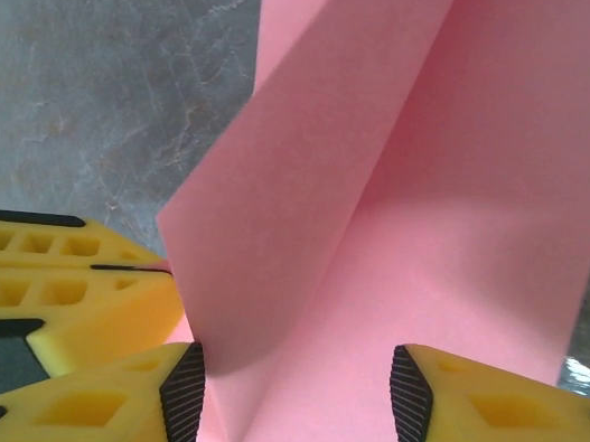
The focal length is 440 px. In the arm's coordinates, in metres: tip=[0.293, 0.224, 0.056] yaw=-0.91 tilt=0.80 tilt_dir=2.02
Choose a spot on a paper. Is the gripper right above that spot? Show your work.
Paper: pixel (462, 254)
Going straight down, the gripper lands at: (400, 295)
Error right in the picture ≈ 0.016 m
Error up in the picture ≈ 0.017 m
Picture right, in the arm's axes = (cos(yaw), sin(yaw)) = (cos(-0.91), sin(-0.91)) = (0.614, -0.790)
Picture up, in the arm's axes = (-sin(yaw), cos(yaw)) = (0.790, 0.614)
Move = error right × picture right + error up × picture up = 0.016 × (0.614, -0.790) + 0.017 × (0.790, 0.614) = (0.023, -0.002) m
Target = tip + move = (0.293, 0.224) + (0.023, -0.002) = (0.316, 0.222) m
Length of the move = √(0.023² + (-0.002)²) = 0.023 m
Lined up (within 0.02 m)? 0.023 ≥ 0.02, so no
